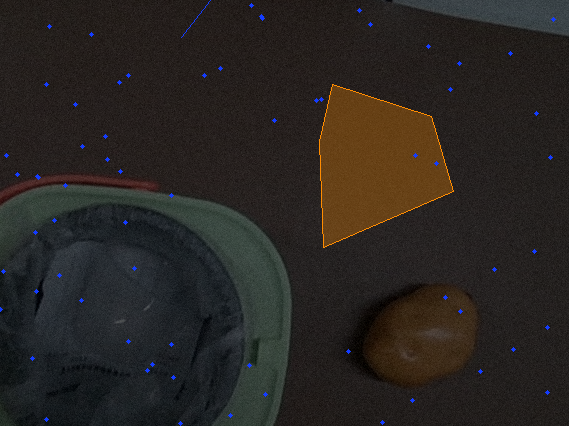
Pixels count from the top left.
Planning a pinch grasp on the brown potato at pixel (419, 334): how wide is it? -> 3.6 inches
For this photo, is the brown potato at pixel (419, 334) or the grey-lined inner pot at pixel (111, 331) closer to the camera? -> the grey-lined inner pot
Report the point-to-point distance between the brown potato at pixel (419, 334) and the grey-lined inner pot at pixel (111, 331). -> 9.3 inches
